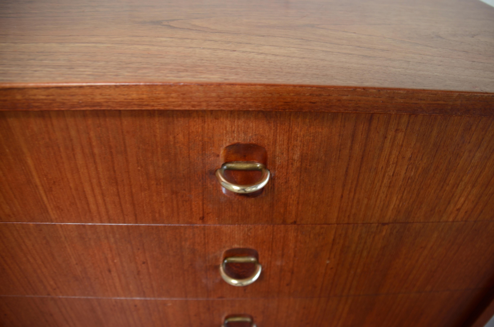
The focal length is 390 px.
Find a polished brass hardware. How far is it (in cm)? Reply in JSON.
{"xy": [243, 168], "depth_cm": 37.6}
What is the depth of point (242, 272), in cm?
47.0
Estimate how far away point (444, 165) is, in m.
0.388
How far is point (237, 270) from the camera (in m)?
0.467
